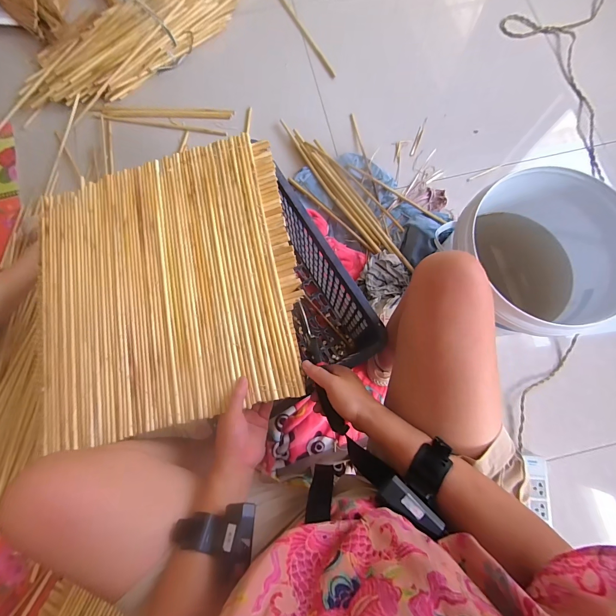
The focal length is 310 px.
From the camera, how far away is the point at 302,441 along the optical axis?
0.755 meters

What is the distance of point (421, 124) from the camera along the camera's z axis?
980 millimetres

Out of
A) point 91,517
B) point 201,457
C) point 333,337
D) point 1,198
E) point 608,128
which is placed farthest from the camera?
point 608,128

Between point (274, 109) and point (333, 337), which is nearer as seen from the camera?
point (333, 337)

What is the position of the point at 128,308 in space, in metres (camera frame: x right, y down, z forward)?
(-0.310, 0.000, 0.530)

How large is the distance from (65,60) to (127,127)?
0.319m

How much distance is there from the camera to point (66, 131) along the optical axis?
39.18 inches

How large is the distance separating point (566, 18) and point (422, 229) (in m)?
1.041

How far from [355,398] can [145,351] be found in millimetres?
347

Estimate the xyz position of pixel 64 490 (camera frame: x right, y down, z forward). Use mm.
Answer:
(-270, 203, 341)

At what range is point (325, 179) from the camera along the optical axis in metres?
0.913

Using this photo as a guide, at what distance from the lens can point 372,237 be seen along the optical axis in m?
0.841

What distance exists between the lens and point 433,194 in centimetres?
91.2

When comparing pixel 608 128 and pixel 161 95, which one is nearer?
pixel 161 95

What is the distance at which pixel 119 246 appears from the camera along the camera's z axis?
56.2 cm

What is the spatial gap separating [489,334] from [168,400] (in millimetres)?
458

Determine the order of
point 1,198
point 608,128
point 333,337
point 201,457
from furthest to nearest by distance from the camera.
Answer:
point 608,128
point 1,198
point 333,337
point 201,457

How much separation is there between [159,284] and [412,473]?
1.558ft

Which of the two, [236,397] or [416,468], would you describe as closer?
[416,468]

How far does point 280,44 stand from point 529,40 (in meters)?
0.843

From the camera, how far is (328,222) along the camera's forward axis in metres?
0.895

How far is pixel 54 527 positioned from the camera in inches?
12.75

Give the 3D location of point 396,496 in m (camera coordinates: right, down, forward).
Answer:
(0.098, 0.209, 0.339)
